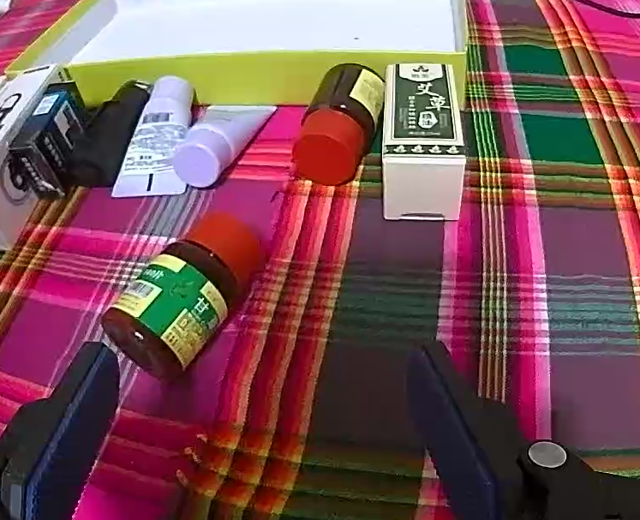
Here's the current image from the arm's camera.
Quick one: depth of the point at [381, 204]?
8.5 inches

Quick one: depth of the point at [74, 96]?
9.6 inches

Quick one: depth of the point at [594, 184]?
8.3 inches

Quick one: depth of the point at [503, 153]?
8.9 inches

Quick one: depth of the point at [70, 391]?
3.5 inches

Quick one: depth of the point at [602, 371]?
6.2 inches

